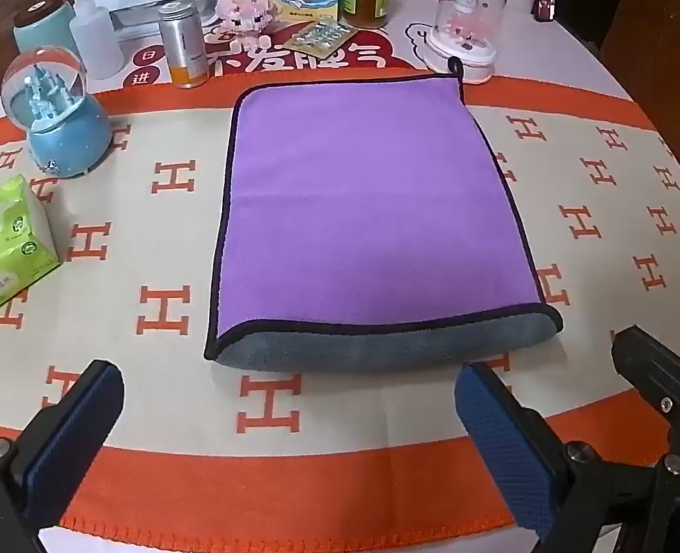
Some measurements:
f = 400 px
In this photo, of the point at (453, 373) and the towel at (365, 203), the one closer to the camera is the point at (453, 373).
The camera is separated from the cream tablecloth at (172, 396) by 10.8 in.
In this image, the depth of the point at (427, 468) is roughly 10.5 in.
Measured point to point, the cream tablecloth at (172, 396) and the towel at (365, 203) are 9.5 in apart.
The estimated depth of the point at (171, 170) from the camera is 14.8 in.
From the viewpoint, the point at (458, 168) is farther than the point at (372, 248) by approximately 2.1 in.
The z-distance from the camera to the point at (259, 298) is 12.4 in.
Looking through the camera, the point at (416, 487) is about 10.2 in away.
